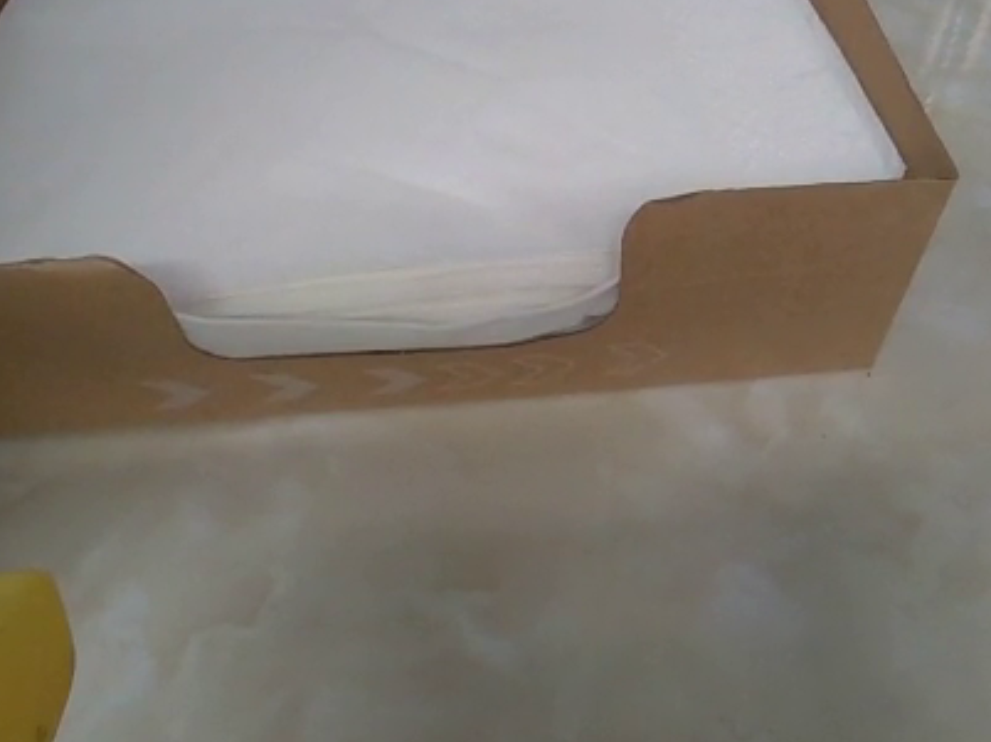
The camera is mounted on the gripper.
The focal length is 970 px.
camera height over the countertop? approximately 7 inches
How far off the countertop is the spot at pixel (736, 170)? approximately 2 inches
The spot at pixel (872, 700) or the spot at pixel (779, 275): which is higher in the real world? the spot at pixel (779, 275)
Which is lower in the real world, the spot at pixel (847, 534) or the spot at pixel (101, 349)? the spot at pixel (847, 534)
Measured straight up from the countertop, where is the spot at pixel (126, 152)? approximately 2 inches
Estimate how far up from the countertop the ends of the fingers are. approximately 3 inches
